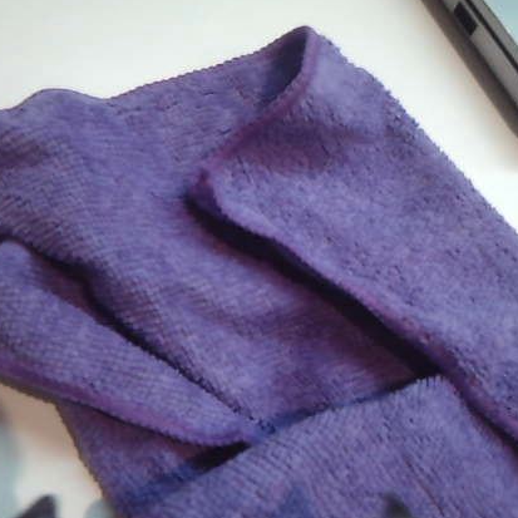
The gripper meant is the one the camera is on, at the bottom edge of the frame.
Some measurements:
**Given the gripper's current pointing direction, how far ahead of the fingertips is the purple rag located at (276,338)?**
7.7 centimeters

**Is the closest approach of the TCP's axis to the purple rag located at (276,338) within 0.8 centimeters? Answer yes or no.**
no

